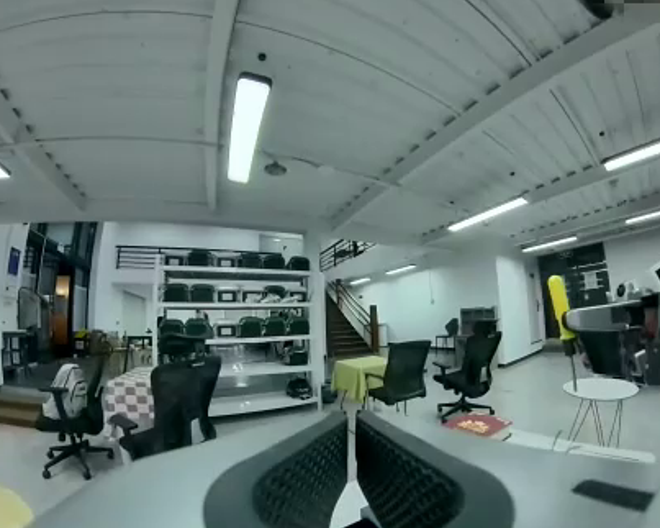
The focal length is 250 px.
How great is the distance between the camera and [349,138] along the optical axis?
2.309 metres

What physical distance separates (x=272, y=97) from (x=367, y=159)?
1223 mm

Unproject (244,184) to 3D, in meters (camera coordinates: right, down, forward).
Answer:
(-1.080, -1.016, 3.040)

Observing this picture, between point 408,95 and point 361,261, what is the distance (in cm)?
388.9

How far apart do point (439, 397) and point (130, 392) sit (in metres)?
3.547

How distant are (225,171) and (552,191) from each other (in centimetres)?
434.6

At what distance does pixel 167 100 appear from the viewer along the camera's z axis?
165.5 cm

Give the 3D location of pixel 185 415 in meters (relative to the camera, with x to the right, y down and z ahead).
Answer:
(-0.877, 0.879, 1.211)

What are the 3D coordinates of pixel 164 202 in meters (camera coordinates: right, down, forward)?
(-2.340, -0.902, 3.177)

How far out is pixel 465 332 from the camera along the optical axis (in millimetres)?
4834

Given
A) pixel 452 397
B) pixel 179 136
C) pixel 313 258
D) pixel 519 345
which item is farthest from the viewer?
pixel 519 345

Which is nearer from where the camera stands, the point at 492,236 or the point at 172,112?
the point at 172,112

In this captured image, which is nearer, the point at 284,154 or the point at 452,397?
the point at 284,154

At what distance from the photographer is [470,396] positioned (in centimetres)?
210.6

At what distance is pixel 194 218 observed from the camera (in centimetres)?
330.4

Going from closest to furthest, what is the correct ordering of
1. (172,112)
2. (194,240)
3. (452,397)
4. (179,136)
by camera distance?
(172,112), (179,136), (452,397), (194,240)

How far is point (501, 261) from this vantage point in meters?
4.618

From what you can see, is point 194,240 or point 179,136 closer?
point 179,136

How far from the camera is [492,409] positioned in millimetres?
2203

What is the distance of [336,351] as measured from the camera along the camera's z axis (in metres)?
5.025

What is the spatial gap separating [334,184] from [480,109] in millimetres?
1889

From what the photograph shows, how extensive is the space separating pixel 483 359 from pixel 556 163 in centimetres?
255.6

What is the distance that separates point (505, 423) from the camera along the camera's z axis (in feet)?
1.938
